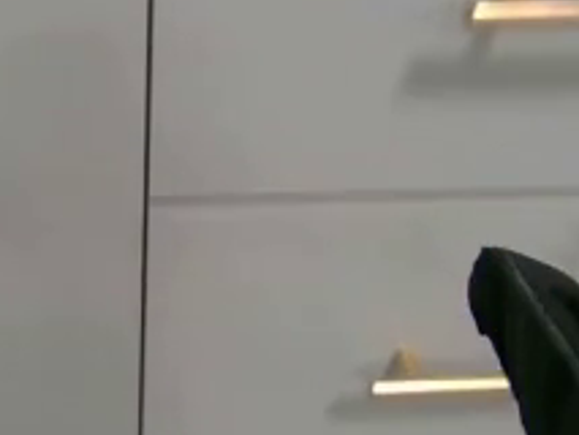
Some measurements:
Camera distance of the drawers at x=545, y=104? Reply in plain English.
Relative to the camera, the drawers at x=545, y=104 sits at a depth of 47.2 cm.
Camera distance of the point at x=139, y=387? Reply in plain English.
Relative to the camera, the point at x=139, y=387 sits at a depth of 56.5 cm.
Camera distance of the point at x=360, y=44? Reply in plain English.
Relative to the camera, the point at x=360, y=44 sits at a depth of 42.5 cm.
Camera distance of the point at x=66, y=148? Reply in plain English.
Relative to the camera, the point at x=66, y=148 sits at a depth of 42.4 cm.
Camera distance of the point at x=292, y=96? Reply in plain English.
Relative to the camera, the point at x=292, y=96 sits at a depth of 43.4 cm.
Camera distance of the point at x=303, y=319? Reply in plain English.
Relative to the camera, the point at x=303, y=319 sits at a depth of 54.4 cm.
